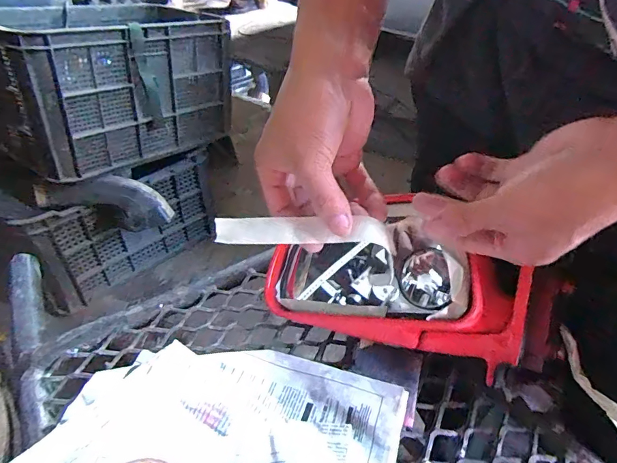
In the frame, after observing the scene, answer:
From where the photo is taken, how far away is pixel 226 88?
1.180m

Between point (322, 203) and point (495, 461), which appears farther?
point (495, 461)

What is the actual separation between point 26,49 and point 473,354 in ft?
2.954

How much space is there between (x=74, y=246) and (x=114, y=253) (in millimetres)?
116

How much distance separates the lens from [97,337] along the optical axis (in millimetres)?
420

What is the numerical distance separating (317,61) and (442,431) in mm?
301

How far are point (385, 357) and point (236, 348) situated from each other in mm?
144

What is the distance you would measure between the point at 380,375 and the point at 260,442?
0.117m

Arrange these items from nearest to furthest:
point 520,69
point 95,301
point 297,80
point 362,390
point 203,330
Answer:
1. point 297,80
2. point 520,69
3. point 362,390
4. point 203,330
5. point 95,301

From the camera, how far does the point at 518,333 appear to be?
12.52 inches

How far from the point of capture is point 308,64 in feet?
0.819

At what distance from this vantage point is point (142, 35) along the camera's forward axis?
91.9cm

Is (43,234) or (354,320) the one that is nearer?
(354,320)

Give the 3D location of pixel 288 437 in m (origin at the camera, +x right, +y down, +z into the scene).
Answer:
(-0.016, 0.165, 0.335)

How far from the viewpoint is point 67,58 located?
0.832m

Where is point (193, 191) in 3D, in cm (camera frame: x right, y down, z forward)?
(-34.1, -11.7, 124.0)

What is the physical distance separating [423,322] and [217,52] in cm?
98.2

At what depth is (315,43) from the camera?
24.9cm

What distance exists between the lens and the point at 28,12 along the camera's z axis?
3.433 feet

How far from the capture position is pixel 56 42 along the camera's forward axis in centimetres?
80.0

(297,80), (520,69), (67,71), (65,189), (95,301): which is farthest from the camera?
(95,301)

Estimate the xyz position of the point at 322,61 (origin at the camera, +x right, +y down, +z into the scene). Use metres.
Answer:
(0.008, -0.100, 0.245)

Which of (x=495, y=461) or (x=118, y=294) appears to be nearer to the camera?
(x=495, y=461)
